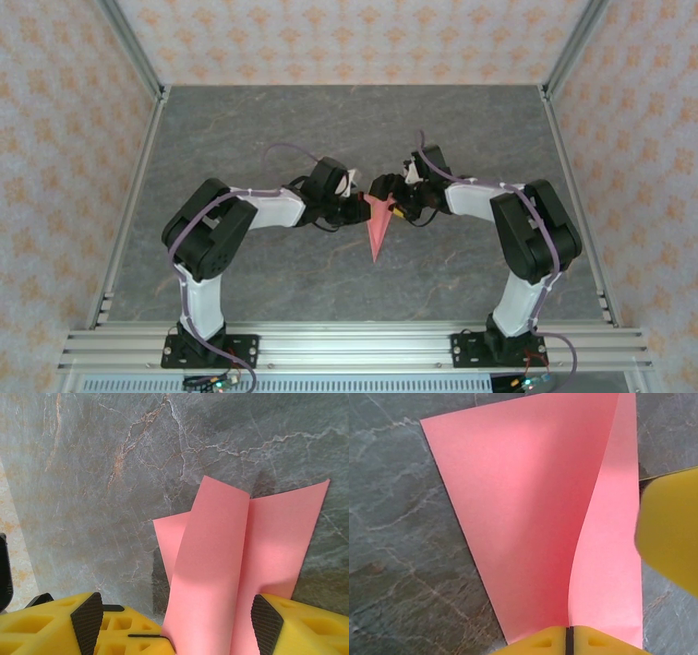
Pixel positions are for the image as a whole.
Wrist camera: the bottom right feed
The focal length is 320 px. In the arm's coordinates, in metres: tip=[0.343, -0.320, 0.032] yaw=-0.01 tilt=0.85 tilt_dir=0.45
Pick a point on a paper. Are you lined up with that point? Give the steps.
Paper: pixel (537, 509)
Going straight down, the gripper lands at: (533, 626)
Gap right in the image ≈ 0.001 m
Gap up in the image ≈ 0.039 m
Image right, in the arm's axes = (cos(yaw), sin(yaw)) = (cos(-0.01), sin(-0.01)) = (1.000, -0.010)
Image up, in the arm's axes = (-sin(yaw), cos(yaw)) = (0.010, 1.000)
Move = gap right × image right + gap up × image up = 0.001 × (1.000, -0.010) + 0.039 × (0.010, 1.000) = (0.001, 0.039) m
Goal = tip + move = (0.343, -0.320) + (0.001, 0.039) = (0.344, -0.281) m
Distance to move = √(0.001² + 0.039²) = 0.039 m
Lined up (within 0.02 m)? 0.039 ≥ 0.02, so no
